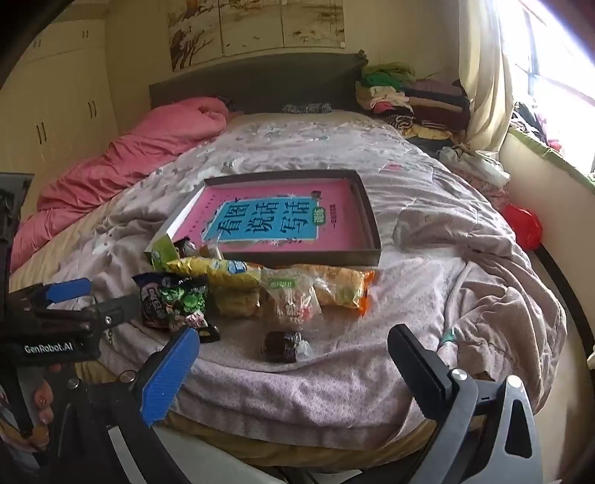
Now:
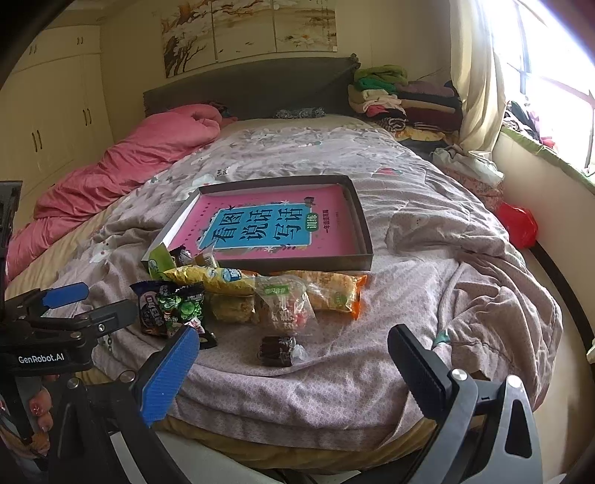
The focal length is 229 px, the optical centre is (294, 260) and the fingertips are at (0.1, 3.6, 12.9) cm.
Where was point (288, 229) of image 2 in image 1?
[294, 222]
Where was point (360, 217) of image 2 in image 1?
[367, 212]
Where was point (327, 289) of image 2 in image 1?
[334, 284]
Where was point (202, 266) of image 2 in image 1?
[207, 257]
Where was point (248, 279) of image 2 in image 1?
[253, 272]
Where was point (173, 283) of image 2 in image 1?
[177, 275]
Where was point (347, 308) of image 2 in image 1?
[354, 304]
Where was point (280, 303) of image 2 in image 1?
[286, 297]
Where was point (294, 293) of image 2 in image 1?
[301, 287]
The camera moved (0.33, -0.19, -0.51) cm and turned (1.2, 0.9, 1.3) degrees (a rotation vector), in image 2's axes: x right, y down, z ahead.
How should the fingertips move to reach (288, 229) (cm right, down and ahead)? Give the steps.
Same point in image 1: (294, 222)
Lens distortion: small
With the camera's turn undone = (294, 222) rotated by (-1.2, -0.9, -1.3) degrees = (290, 227)
Disparity in x = 290 - 288 = 2 px, too small to triangulate
Depth: about 33.3 cm
Right of the camera = (x - centre x) * depth / focal length = (288 - 294) * 33.3 / 229 = -0.9 cm
Down from the camera = (y - centre y) * depth / focal length = (229 - 260) * 33.3 / 229 = -4.5 cm
From the fingertips = (right, down, depth) - fingertips = (-0.9, -4.5, 33.3) - (0.1, 3.6, 12.9) = (-1.0, -8.1, 20.4) cm
Between the fingers? no
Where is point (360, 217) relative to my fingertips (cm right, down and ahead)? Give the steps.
Same point in image 1: (367, 212)
Lens distortion: small
With the camera's turn undone = (367, 212) rotated by (-1.2, -0.9, -1.3) degrees = (362, 216)
Disparity in x = 362 - 360 = 2 px, too small to triangulate
Depth: about 31.2 cm
Right of the camera: about 9.3 cm
Down from the camera: about -6.1 cm
From the fingertips = (right, down, depth) - fingertips = (9.3, -6.1, 31.2) - (0.1, 3.6, 12.9) = (9.2, -9.7, 18.3) cm
Between the fingers? no
